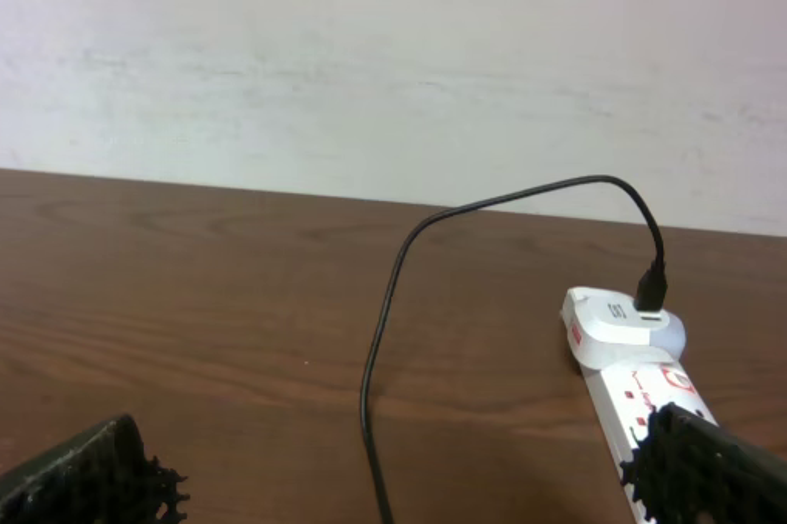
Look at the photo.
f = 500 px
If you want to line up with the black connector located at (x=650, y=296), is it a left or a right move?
Right.

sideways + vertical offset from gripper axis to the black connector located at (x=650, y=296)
17.4 cm right, then 7.9 cm down.

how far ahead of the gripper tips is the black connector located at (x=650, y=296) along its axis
Around 22.7 cm.

